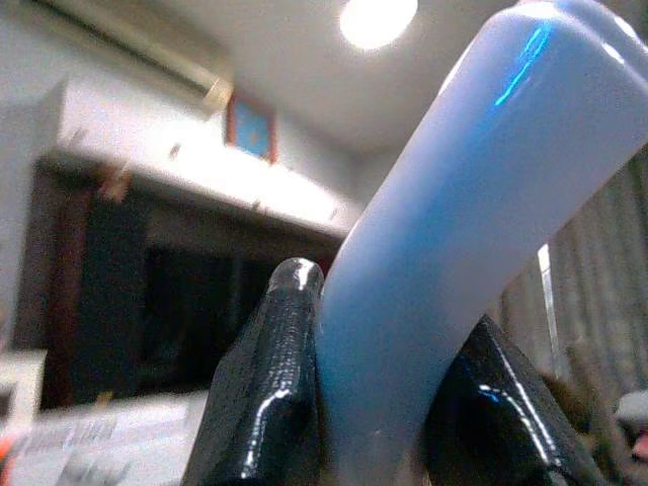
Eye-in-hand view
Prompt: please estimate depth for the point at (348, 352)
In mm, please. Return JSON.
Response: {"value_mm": 63}

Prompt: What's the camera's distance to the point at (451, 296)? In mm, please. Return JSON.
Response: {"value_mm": 60}

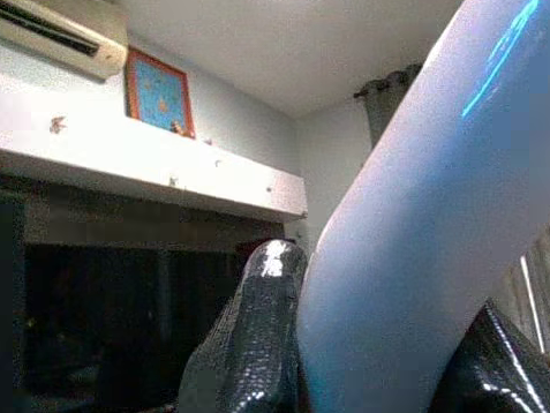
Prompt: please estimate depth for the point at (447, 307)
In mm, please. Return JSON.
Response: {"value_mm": 58}

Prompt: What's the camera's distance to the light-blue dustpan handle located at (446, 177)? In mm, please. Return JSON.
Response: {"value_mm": 57}

